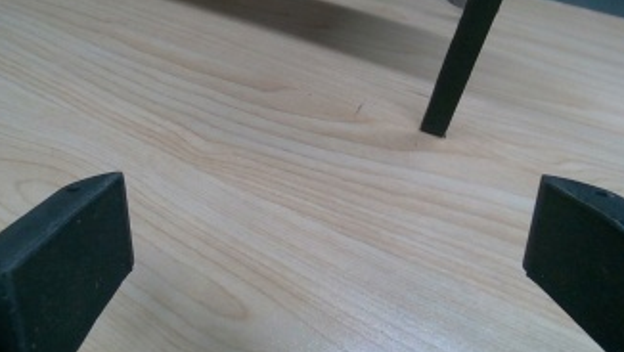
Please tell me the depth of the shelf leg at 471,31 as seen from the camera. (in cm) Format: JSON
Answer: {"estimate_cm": 12.3}
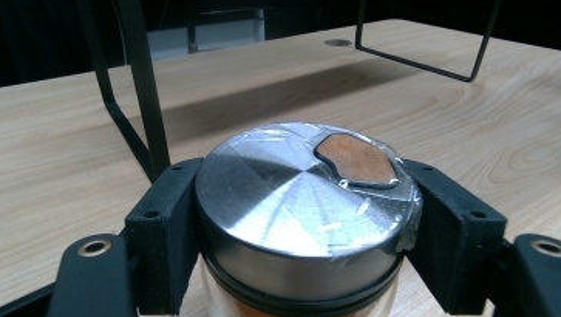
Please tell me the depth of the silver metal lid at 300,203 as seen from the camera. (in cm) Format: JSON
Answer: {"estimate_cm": 6.9}
